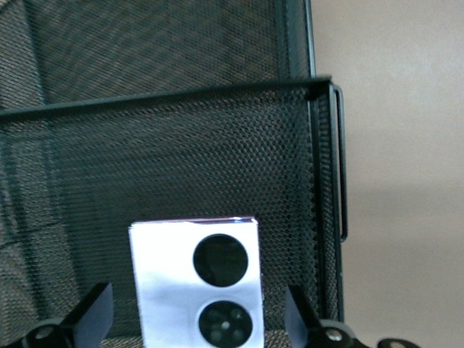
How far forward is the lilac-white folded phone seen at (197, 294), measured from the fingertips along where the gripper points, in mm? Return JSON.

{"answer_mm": 9}

